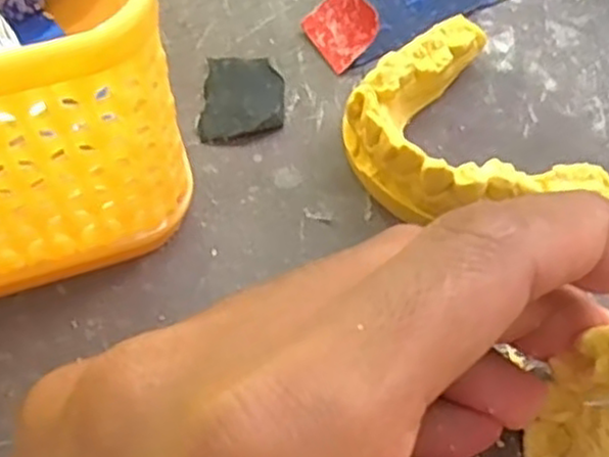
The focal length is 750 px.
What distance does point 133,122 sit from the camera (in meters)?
0.137

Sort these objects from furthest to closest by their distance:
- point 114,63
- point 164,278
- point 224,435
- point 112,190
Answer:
1. point 164,278
2. point 112,190
3. point 114,63
4. point 224,435

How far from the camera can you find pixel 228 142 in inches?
7.44

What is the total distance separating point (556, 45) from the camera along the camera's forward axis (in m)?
0.210

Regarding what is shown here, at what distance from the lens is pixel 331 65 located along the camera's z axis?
204 millimetres

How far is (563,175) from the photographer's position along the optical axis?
16.9 cm

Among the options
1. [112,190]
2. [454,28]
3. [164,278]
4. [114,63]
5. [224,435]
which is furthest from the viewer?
[454,28]

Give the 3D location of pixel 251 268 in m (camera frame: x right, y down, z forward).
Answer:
(-0.012, 0.009, 0.169)

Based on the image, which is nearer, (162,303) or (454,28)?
(162,303)

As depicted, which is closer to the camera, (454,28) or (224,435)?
(224,435)

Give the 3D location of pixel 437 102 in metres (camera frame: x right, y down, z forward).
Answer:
(0.035, -0.033, 0.196)

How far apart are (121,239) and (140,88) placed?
1.57 inches

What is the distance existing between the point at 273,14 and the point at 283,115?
39 millimetres

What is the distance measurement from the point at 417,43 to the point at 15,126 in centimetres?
10.0

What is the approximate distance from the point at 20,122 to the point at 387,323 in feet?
0.240

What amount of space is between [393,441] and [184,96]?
133mm

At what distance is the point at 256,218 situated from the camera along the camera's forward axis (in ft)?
0.581

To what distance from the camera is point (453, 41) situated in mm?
190

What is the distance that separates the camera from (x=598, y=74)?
204 mm

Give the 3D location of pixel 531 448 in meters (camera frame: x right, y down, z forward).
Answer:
(0.045, 0.043, 0.146)

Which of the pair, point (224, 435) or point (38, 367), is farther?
point (38, 367)

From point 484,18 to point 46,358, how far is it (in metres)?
0.150

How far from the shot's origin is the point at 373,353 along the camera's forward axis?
0.089m
